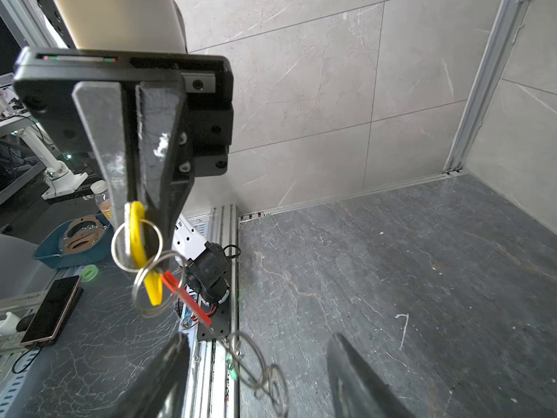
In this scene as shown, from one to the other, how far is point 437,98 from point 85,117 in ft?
2.716

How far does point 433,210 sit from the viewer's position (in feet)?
2.169

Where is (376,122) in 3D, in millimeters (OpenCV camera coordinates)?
(278, -232, 703)

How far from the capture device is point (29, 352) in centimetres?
49.2

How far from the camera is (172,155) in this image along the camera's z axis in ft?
0.341

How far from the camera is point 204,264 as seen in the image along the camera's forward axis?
1.457 ft

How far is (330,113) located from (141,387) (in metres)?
0.694

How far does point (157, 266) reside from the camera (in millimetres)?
92

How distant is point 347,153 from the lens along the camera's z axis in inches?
29.42

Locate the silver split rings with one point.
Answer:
(135,240)

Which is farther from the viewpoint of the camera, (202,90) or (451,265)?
(451,265)

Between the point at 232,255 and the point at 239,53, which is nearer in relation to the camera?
the point at 239,53

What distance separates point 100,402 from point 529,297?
0.817 metres

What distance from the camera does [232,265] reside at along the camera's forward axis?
23.72 inches

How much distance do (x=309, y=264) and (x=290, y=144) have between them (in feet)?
1.083

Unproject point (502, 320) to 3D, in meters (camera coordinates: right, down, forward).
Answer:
(0.390, 0.184, 0.449)

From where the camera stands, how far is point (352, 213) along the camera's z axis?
2.271 feet

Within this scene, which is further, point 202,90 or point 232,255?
point 232,255
